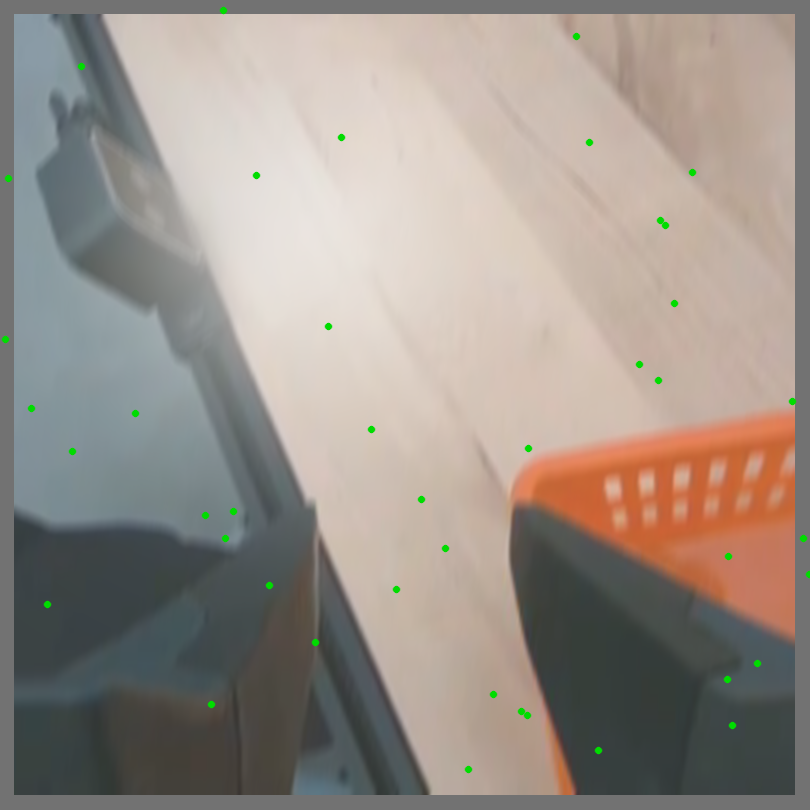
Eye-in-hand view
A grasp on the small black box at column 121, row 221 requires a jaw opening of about 62 millimeters.
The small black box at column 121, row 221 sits 220 millimeters from the camera.
